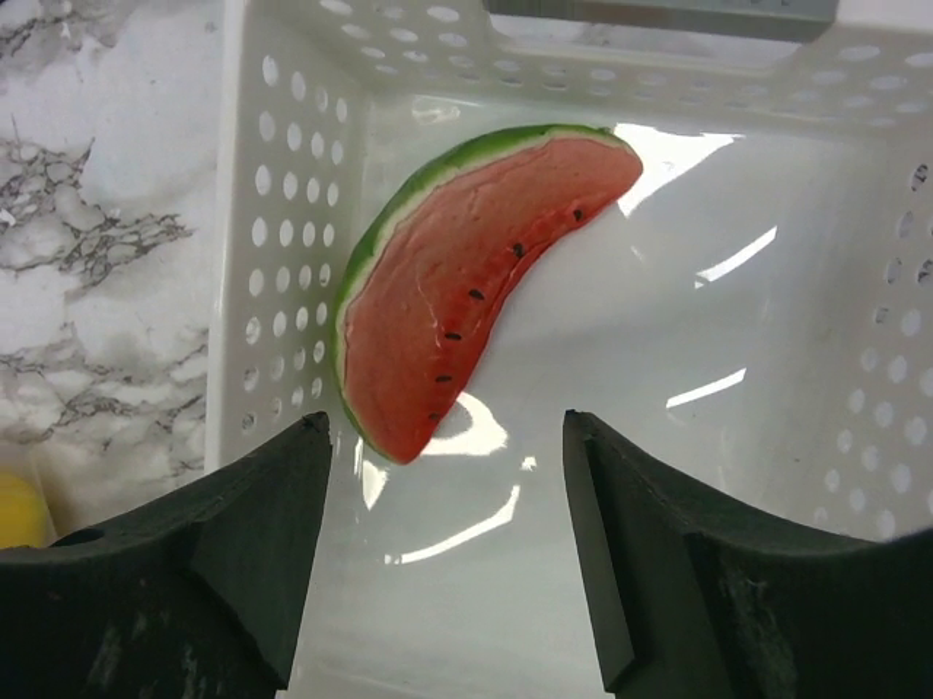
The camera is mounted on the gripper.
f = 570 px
the yellow lemon distance (gripper tips)	9 inches
